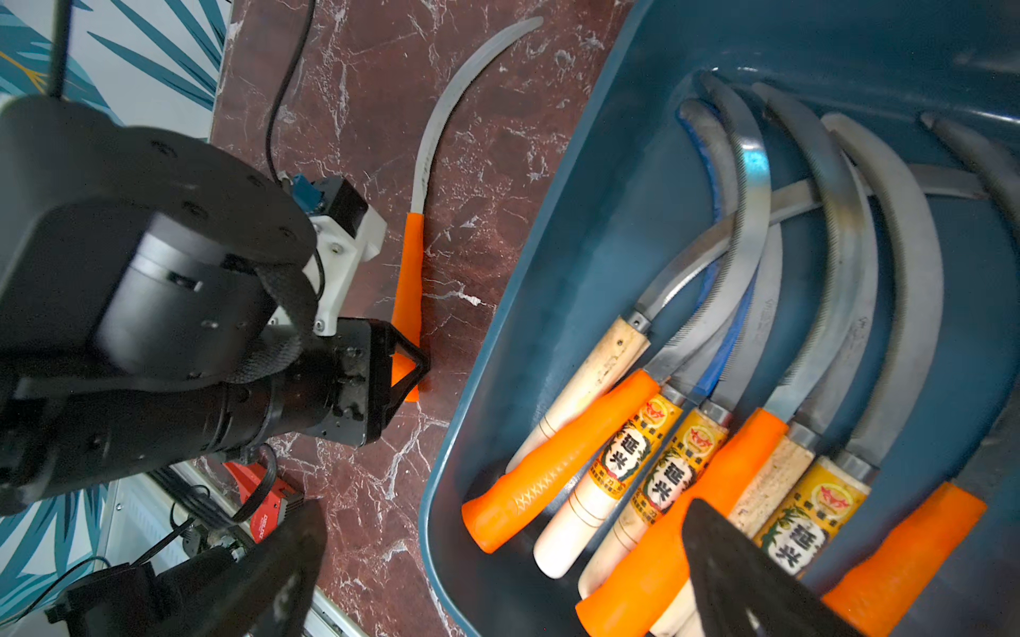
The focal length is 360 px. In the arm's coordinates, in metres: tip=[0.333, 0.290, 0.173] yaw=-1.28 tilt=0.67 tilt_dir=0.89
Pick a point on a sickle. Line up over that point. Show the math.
Sickle: pixel (409, 264)
Going straight down, the gripper lands at: (590, 422)
Gap right in the image ≈ -0.149 m
Gap up in the image ≈ 0.102 m
Image right, in the arm's axes = (cos(yaw), sin(yaw)) = (cos(-1.28), sin(-1.28)) = (0.287, -0.958)
Image up, in the arm's axes = (-sin(yaw), cos(yaw)) = (0.958, 0.287)
Move = gap right × image right + gap up × image up = -0.149 × (0.287, -0.958) + 0.102 × (0.958, 0.287) = (0.055, 0.172) m
Goal = tip + move = (0.333, 0.290) + (0.055, 0.172) = (0.388, 0.462) m
Length of the move = √(0.055² + 0.172²) = 0.181 m
Lined up before moving (within 0.02 m)? 0.181 ≥ 0.02, so no
